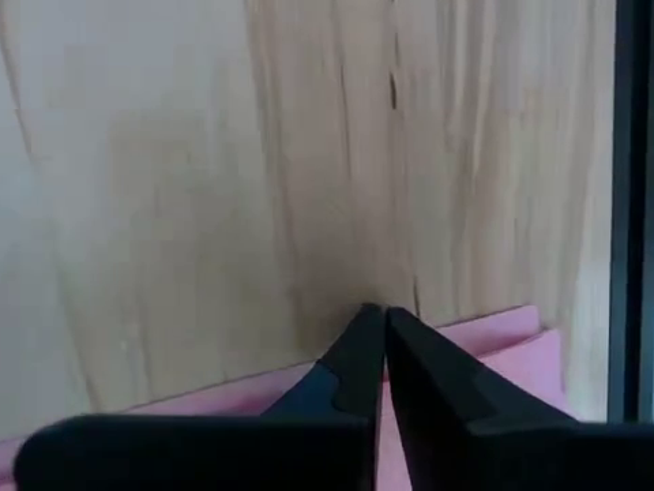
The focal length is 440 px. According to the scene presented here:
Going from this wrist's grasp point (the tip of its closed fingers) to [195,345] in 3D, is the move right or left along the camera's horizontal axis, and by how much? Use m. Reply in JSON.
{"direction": "left", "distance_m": 0.040}

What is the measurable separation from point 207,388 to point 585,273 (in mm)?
108

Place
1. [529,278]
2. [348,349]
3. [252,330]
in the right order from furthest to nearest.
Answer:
[529,278] > [252,330] > [348,349]

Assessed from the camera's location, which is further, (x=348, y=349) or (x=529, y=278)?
(x=529, y=278)

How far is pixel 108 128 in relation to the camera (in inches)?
3.25

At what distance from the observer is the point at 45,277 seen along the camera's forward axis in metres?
0.09

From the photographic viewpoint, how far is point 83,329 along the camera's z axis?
8.8 cm

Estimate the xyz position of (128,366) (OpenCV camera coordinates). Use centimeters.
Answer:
(-4.2, 2.6, 9.3)

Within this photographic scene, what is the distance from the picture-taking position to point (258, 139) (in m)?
0.09

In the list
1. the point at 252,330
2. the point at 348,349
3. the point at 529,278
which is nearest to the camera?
the point at 348,349

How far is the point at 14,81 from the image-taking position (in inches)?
3.02

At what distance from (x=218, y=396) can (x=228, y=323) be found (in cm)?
1.8

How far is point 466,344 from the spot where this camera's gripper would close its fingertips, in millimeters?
29

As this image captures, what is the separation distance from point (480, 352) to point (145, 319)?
8.6 centimetres

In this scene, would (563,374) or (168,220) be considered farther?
(563,374)

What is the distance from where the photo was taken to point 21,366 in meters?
0.09

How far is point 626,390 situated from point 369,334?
0.367ft

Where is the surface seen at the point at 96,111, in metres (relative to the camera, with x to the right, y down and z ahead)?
(-0.043, -0.025, 0.081)

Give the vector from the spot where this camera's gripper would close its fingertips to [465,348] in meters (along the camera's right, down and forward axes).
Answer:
(0.026, 0.007, 0.008)

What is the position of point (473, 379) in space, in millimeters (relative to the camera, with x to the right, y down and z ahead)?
(23, 21, 68)

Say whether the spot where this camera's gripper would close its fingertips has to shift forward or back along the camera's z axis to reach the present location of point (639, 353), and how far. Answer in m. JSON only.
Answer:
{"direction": "forward", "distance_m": 0.030}

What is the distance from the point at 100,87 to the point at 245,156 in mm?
29

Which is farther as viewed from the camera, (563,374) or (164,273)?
(563,374)

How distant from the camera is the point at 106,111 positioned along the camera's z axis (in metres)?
0.08

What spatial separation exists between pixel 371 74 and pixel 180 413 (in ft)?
0.28

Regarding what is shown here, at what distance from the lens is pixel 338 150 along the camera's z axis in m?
0.10

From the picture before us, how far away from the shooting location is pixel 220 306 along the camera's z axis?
0.10 metres
